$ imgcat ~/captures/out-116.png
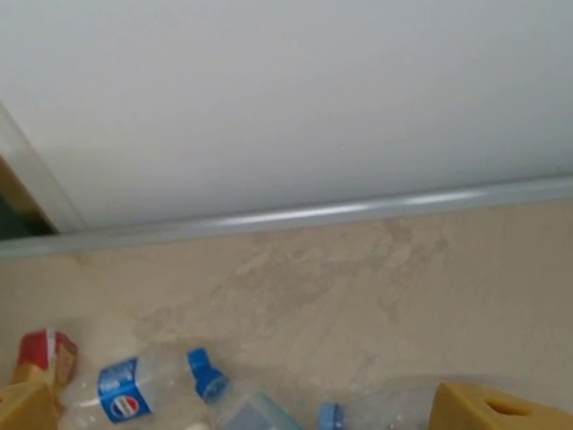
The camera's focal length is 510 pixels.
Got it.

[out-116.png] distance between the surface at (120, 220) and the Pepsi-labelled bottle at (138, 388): 41.5 cm
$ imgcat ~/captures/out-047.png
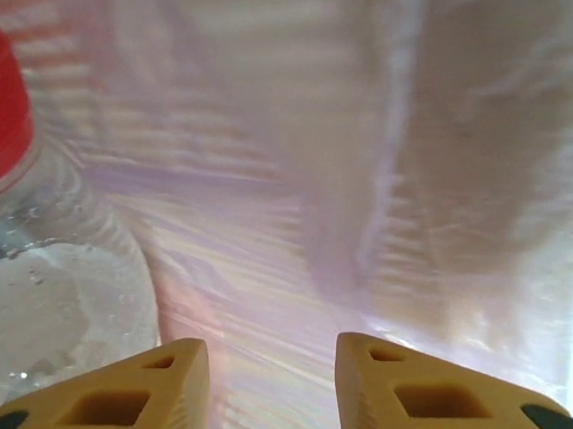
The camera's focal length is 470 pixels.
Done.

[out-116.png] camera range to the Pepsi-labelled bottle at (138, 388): 49.6 cm
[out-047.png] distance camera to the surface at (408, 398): 7.3 cm
